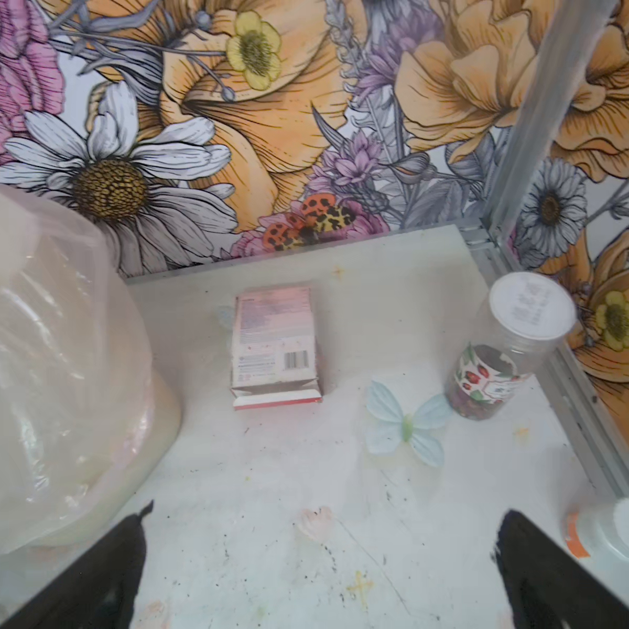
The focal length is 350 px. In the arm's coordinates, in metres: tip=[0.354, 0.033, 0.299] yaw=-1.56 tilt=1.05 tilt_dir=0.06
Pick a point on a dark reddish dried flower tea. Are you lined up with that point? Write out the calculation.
Dark reddish dried flower tea: pixel (472, 403)
Where the gripper would land if lowered straight down: (346, 565)
Gap right in the image ≈ 0.138 m
Gap up in the image ≈ 0.136 m
Image right, in the arm's axes = (cos(yaw), sin(yaw)) = (cos(-1.56), sin(-1.56)) = (0.011, -1.000)
Image up, in the arm's axes = (-sin(yaw), cos(yaw)) = (1.000, 0.011)
Move = gap right × image right + gap up × image up = 0.138 × (0.011, -1.000) + 0.136 × (1.000, 0.011) = (0.138, -0.137) m
Goal = tip + move = (0.354, 0.033) + (0.138, -0.137) = (0.492, -0.104) m
Length of the move = √(0.138² + (-0.137)²) = 0.194 m
Lined up (within 0.02 m)? 0.194 ≥ 0.02, so no
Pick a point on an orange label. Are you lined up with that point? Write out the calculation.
Orange label: pixel (573, 537)
Where the gripper would land if lowered straight down: (346, 565)
Gap right in the image ≈ 0.206 m
Gap up in the image ≈ 0.021 m
Image right, in the arm's axes = (cos(yaw), sin(yaw)) = (cos(-1.56), sin(-1.56)) = (0.011, -1.000)
Image up, in the arm's axes = (-sin(yaw), cos(yaw)) = (1.000, 0.011)
Move = gap right × image right + gap up × image up = 0.206 × (0.011, -1.000) + 0.021 × (1.000, 0.011) = (0.023, -0.206) m
Goal = tip + move = (0.354, 0.033) + (0.023, -0.206) = (0.377, -0.173) m
Length of the move = √(0.023² + (-0.206)²) = 0.207 m
Lined up (within 0.02 m)? 0.207 ≥ 0.02, so no
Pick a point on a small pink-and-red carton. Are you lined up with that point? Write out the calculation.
Small pink-and-red carton: pixel (275, 349)
Where the gripper would land if lowered straight down: (346, 565)
Gap right in the image ≈ -0.077 m
Gap up in the image ≈ 0.201 m
Image right, in the arm's axes = (cos(yaw), sin(yaw)) = (cos(-1.56), sin(-1.56)) = (0.011, -1.000)
Image up, in the arm's axes = (-sin(yaw), cos(yaw)) = (1.000, 0.011)
Move = gap right × image right + gap up × image up = -0.077 × (0.011, -1.000) + 0.201 × (1.000, 0.011) = (0.200, 0.079) m
Goal = tip + move = (0.354, 0.033) + (0.200, 0.079) = (0.554, 0.112) m
Length of the move = √(0.200² + 0.079²) = 0.215 m
Lined up (within 0.02 m)? 0.215 ≥ 0.02, so no
